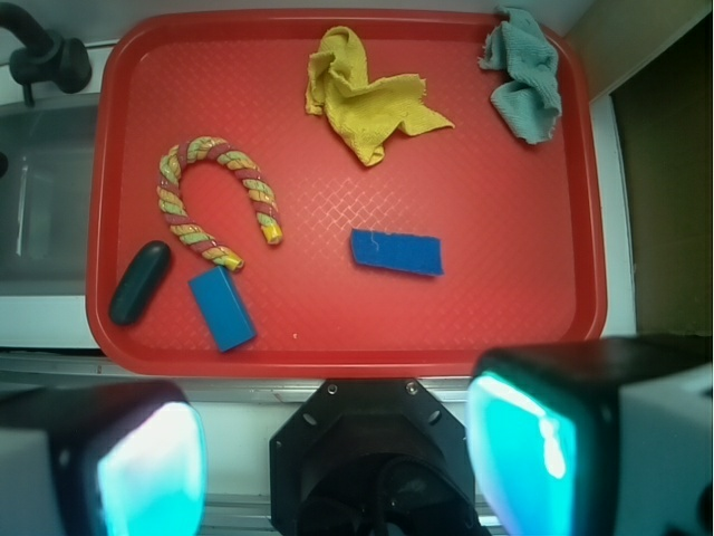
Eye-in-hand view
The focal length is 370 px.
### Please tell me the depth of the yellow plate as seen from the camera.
Not found

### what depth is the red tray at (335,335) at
288 mm

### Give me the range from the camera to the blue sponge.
280 mm

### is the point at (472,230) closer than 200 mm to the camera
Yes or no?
No

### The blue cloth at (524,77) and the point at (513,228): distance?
122 mm

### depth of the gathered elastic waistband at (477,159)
No gathered elastic waistband in view

